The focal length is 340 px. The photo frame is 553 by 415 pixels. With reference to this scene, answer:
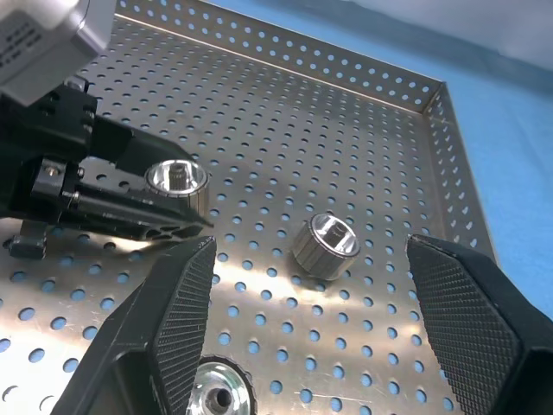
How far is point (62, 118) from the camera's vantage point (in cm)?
14.0

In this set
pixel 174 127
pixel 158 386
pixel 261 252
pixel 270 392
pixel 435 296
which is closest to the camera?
pixel 158 386

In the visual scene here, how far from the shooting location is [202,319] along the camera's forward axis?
0.087 metres

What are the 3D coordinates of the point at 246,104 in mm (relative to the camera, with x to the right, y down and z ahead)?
(-21, -93, 315)

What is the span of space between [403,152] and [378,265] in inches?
5.58

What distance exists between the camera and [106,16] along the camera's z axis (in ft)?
0.347

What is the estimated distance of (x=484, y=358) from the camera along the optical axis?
0.218ft

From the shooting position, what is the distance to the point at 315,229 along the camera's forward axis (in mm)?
199

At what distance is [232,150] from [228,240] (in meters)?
0.086

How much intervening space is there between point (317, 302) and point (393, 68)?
0.274 metres

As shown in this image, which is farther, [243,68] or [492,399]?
[243,68]

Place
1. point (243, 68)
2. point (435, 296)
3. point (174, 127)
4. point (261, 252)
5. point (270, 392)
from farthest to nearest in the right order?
point (243, 68)
point (174, 127)
point (261, 252)
point (270, 392)
point (435, 296)

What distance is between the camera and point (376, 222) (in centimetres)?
26.0

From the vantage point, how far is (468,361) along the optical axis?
71 mm

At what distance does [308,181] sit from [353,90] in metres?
0.165

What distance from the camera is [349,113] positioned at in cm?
35.3

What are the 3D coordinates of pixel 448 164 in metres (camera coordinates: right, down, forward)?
(0.156, -0.035, 0.295)

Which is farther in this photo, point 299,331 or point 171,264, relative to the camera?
point 299,331

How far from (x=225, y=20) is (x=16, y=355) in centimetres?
33.5

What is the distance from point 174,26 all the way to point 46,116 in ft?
0.902

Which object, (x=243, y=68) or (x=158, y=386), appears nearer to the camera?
(x=158, y=386)

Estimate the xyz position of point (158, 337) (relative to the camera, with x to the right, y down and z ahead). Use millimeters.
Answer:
(-21, 25, 63)

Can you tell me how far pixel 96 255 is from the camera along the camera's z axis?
18.2 centimetres
